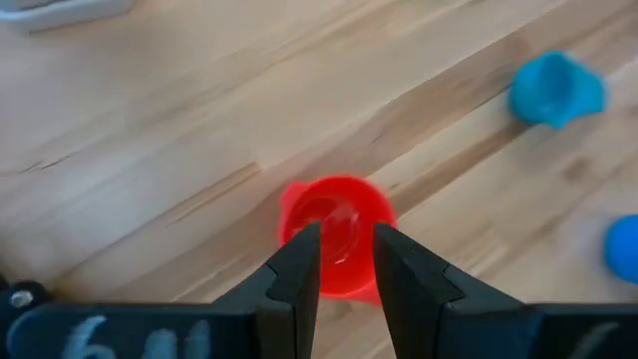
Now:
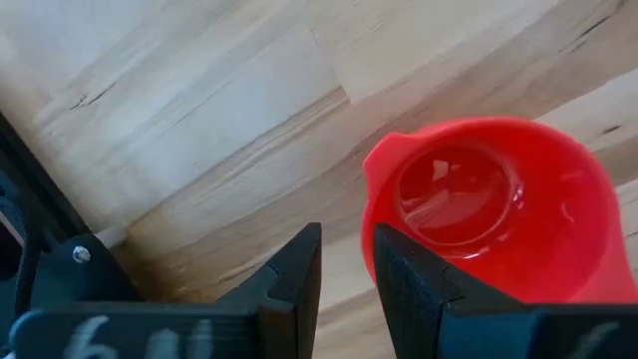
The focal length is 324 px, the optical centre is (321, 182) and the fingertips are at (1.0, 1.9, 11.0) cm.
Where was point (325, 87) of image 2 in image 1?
[242, 162]
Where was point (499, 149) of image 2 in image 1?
[346, 197]
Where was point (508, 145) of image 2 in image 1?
[351, 193]
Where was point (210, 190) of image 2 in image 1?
[146, 240]
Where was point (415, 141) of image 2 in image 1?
[306, 187]
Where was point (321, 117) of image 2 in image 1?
[239, 182]
